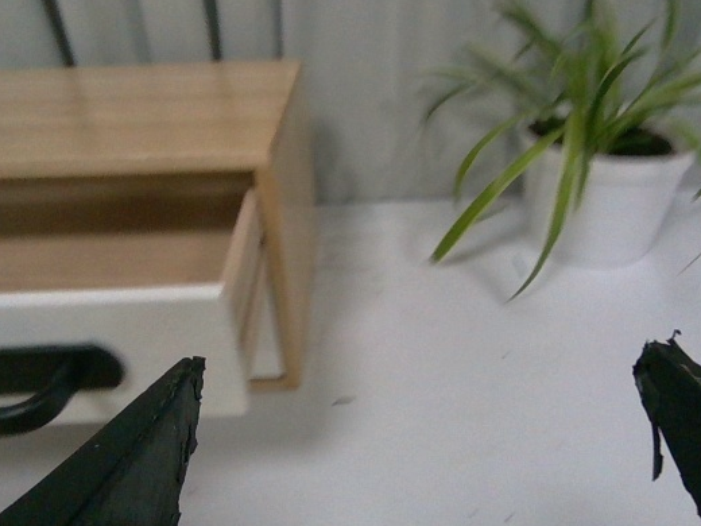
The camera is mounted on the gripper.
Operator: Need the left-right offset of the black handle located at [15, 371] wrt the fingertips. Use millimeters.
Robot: 164 mm left.
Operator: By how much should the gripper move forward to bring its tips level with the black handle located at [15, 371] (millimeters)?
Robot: Roughly 106 mm.
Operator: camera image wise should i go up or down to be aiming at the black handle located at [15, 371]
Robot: Down.
